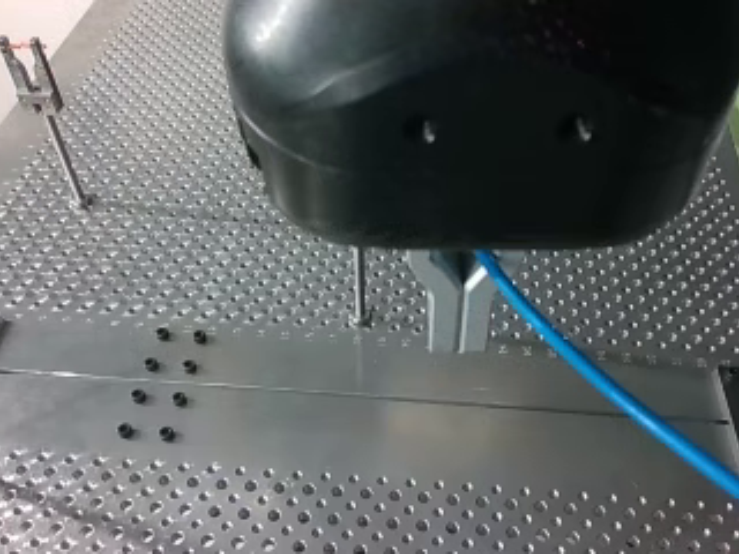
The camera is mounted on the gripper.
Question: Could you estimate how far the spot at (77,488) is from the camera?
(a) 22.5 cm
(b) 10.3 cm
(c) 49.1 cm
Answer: (c) 49.1 cm

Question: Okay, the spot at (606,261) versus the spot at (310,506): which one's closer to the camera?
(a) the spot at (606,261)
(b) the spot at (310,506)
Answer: (b) the spot at (310,506)

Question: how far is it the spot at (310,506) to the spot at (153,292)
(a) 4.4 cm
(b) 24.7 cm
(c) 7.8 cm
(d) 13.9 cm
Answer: (b) 24.7 cm

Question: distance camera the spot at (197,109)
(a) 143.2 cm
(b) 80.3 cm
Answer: (b) 80.3 cm

